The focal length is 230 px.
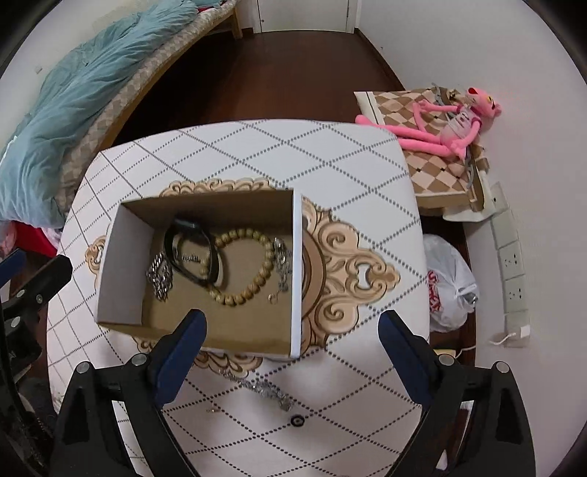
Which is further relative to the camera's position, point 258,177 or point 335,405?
point 258,177

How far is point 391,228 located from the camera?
228 millimetres

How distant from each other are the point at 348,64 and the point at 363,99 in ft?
2.822

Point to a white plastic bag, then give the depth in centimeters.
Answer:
(451, 286), 45.9 centimeters

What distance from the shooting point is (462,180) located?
51.0 cm

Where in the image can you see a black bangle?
[191, 257]

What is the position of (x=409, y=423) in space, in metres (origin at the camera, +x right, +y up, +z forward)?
(0.123, -0.182, 0.160)

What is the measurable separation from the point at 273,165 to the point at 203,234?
0.121 m

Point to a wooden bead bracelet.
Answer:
[250,286]

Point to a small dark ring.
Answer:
(296, 421)

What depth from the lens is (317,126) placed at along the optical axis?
0.278 metres

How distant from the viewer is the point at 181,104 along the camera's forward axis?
98.4 centimetres

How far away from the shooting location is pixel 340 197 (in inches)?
9.51

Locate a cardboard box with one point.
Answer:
(297, 272)

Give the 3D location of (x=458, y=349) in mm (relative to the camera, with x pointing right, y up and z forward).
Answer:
(537, -323, 530)

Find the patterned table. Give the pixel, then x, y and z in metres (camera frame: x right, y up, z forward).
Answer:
(257, 154), at (-0.044, 0.119, 0.266)

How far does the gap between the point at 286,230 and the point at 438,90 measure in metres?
0.819

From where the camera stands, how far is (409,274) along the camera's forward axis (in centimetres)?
21.1

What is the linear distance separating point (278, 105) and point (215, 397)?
3.669ft

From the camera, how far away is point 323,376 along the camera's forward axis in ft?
0.607

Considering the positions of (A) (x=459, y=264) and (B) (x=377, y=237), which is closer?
(B) (x=377, y=237)

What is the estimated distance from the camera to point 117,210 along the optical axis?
168 mm

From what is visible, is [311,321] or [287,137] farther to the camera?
[287,137]
